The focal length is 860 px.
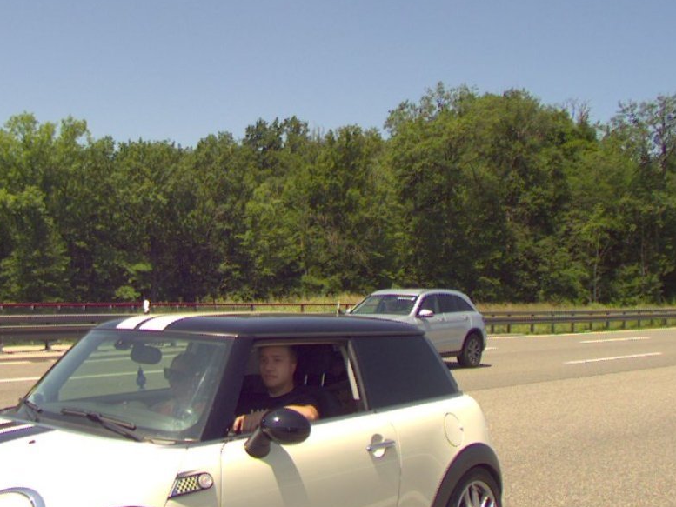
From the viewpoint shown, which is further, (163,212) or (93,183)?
(163,212)

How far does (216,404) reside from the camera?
509cm

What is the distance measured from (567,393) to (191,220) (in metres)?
59.1

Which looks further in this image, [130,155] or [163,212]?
[163,212]

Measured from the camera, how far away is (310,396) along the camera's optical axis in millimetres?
4743

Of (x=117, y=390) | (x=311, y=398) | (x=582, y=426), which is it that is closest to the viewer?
(x=117, y=390)

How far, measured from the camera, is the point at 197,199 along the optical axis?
238 feet

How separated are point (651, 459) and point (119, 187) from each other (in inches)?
2459

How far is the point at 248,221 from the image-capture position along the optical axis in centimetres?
7950

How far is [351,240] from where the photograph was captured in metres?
80.6

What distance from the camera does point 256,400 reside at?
4.97 metres

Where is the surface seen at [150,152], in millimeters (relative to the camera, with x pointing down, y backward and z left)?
(-8178, -70608, 15510)

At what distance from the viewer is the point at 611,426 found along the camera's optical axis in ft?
35.4

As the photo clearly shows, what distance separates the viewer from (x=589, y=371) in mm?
18770

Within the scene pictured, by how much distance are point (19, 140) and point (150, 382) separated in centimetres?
6906

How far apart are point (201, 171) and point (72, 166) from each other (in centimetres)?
1753

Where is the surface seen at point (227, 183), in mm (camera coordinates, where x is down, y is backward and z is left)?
(-6186, -78264, 10094)

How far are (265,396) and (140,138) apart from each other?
225 ft

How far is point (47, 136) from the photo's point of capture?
205 feet

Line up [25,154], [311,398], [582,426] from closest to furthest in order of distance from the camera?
1. [311,398]
2. [582,426]
3. [25,154]

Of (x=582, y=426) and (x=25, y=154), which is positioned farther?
(x=25, y=154)

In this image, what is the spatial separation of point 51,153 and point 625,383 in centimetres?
6006

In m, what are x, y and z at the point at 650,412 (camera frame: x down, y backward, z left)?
(2.00, -12.30, -3.90)
